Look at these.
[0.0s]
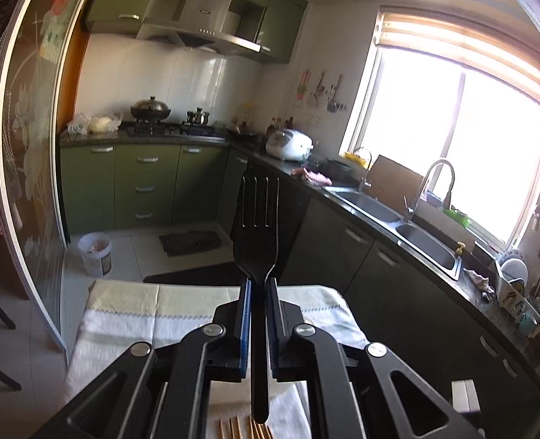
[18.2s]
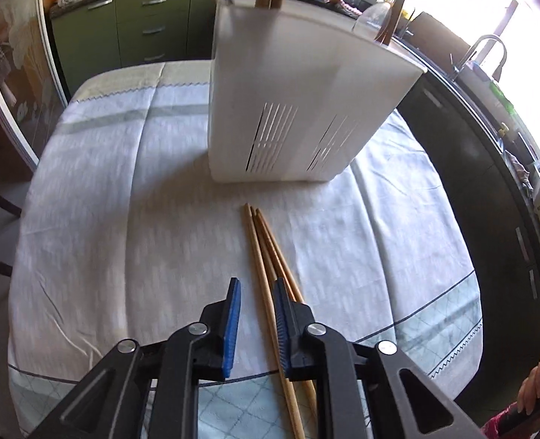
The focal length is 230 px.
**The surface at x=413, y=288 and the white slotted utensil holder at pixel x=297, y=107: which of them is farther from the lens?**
The surface at x=413, y=288

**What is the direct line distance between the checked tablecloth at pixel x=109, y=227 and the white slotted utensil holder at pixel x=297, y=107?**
177 millimetres

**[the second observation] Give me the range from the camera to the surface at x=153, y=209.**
183 millimetres

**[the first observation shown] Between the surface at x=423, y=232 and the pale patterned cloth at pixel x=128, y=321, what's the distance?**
1321 millimetres

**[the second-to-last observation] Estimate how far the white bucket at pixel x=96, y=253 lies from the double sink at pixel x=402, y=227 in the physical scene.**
1716 millimetres

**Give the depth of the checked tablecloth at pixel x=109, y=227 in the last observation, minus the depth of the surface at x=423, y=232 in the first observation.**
-897 millimetres

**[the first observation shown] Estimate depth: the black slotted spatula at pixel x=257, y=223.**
141 millimetres

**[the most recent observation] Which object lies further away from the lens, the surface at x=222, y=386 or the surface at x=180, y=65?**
The surface at x=180, y=65

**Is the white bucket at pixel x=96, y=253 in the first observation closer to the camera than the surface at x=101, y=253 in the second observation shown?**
No

